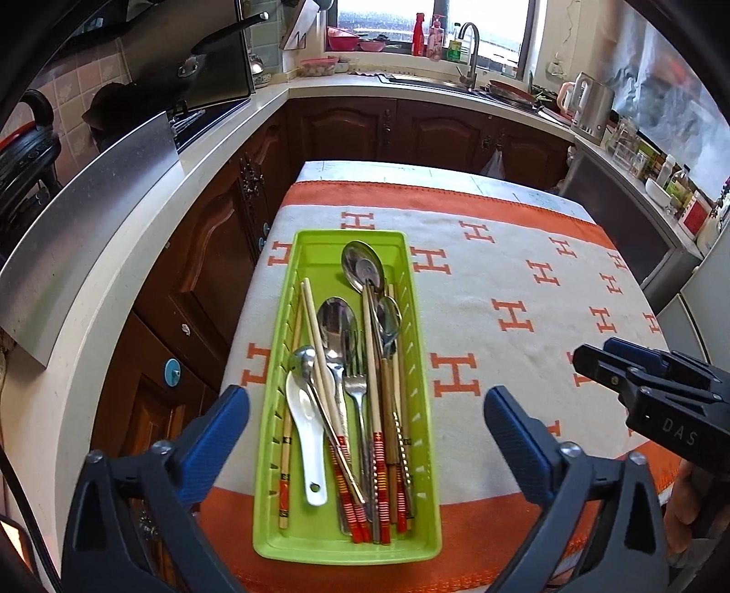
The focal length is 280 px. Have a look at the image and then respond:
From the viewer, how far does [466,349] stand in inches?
10.52

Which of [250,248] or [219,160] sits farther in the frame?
[250,248]

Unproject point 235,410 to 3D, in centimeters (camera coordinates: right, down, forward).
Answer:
(-5.1, 4.1, 9.9)

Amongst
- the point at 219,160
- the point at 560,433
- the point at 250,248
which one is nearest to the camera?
the point at 560,433

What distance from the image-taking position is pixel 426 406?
0.185 m

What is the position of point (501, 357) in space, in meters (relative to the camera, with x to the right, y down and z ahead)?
(0.142, 0.050, 0.262)

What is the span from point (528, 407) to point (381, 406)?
0.148 metres

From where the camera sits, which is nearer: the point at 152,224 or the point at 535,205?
the point at 152,224

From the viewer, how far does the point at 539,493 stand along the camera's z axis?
58mm

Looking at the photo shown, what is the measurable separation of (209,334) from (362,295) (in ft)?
0.968

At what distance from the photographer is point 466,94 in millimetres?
747

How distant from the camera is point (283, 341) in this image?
231 mm

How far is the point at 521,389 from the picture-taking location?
0.241 m

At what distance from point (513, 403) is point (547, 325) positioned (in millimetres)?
257

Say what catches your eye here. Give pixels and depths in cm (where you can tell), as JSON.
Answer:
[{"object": "kitchen counter", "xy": [151, 219], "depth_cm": 22.8}, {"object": "kettle", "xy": [588, 106]}, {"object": "lime green utensil tray", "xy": [319, 248], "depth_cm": 30.8}, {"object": "white ceramic spoon", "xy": [303, 424], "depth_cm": 20.3}, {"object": "pan", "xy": [151, 91]}, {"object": "fork", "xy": [358, 388], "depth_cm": 23.3}]

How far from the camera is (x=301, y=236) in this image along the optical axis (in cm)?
29.5

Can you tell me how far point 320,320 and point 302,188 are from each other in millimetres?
281

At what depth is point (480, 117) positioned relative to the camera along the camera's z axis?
0.741 m
